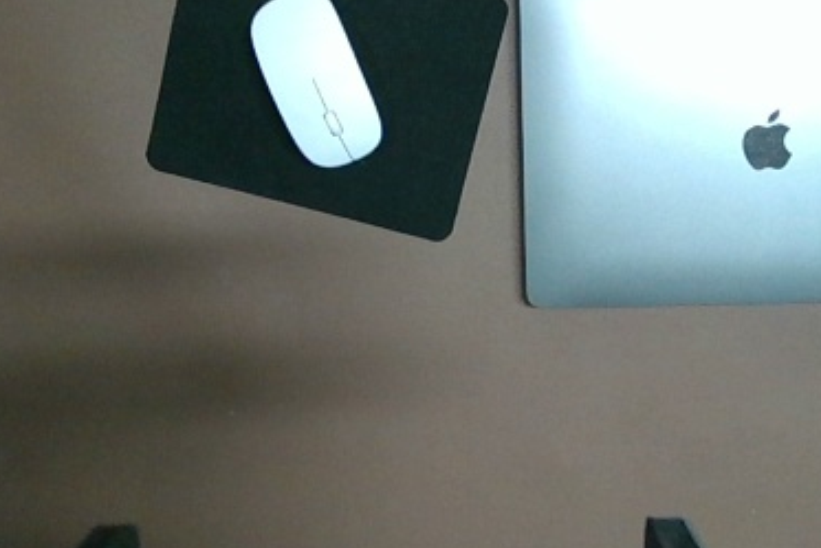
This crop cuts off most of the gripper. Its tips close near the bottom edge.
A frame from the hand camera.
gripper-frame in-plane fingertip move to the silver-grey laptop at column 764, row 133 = Right 21 cm, up 8 cm.
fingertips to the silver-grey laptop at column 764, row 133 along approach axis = 38 cm.
